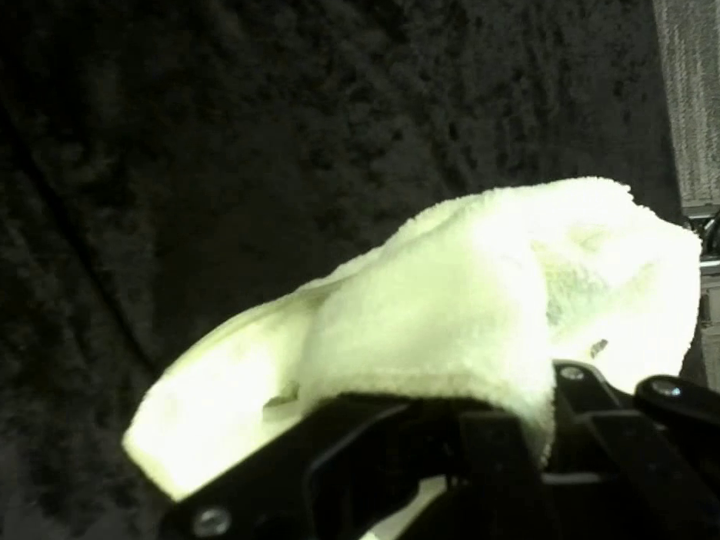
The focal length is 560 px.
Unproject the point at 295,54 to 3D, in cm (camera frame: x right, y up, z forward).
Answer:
(-2.6, 8.6, 22.7)

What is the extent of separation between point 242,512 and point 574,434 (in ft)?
0.214

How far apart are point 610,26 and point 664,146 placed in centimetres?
5.9

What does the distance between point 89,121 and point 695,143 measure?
52.27 inches

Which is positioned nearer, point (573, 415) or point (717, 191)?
point (573, 415)

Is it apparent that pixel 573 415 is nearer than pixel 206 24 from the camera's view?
Yes

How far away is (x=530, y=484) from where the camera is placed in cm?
8.4

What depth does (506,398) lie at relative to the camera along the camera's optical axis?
0.113 m

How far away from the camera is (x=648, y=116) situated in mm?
251

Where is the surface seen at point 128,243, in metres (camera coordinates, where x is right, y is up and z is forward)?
(-0.088, 0.010, 0.220)

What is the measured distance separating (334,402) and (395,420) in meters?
0.013

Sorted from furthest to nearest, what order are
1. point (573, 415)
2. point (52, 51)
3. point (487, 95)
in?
point (487, 95)
point (52, 51)
point (573, 415)

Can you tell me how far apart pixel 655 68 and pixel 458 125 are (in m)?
0.099

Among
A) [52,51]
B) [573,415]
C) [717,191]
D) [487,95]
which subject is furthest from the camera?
[717,191]

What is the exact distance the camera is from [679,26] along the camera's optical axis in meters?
1.197

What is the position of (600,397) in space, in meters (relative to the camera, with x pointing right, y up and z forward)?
(0.051, -0.027, 0.117)

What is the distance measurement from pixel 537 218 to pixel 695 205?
128.7 centimetres

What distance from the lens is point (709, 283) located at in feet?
4.046

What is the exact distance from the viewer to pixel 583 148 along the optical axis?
0.807ft

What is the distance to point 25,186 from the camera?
8.42 inches

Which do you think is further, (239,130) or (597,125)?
(597,125)

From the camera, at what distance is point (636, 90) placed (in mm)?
249

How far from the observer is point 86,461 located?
220mm
